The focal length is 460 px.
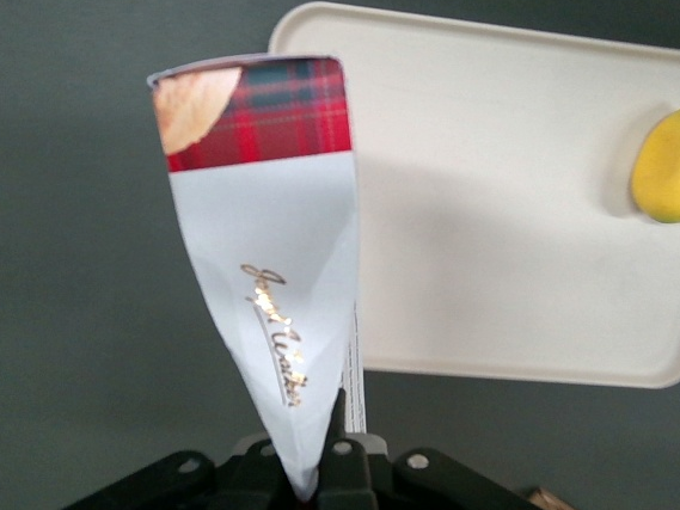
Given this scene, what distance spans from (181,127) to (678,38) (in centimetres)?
37.8

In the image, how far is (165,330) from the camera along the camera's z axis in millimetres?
369

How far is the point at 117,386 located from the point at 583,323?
0.388m

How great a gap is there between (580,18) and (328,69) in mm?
310

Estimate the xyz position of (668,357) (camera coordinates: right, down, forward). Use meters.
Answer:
(0.284, 0.089, 0.393)

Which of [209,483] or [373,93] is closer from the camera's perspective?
[209,483]

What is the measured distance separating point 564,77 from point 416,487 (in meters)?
0.321

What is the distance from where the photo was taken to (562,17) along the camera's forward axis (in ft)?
1.038

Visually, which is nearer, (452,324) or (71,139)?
(71,139)

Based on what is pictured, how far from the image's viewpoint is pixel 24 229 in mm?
343

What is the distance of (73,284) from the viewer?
1.168 feet

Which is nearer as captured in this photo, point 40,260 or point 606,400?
point 40,260

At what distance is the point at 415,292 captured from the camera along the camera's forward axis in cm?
36.6

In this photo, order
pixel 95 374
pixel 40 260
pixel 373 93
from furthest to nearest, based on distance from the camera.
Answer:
pixel 95 374 → pixel 40 260 → pixel 373 93

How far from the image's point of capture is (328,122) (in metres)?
0.091

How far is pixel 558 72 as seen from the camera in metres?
0.325

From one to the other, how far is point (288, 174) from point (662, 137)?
33.6cm

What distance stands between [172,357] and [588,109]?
14.60 inches

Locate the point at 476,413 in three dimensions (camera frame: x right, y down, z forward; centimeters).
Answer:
(11.9, 13.9, 40.1)

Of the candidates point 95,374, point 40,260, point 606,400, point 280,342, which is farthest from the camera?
point 606,400

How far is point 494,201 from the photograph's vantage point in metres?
0.349

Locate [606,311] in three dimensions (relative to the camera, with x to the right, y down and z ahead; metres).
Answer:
(0.221, 0.047, 0.378)

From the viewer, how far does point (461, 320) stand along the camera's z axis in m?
0.375
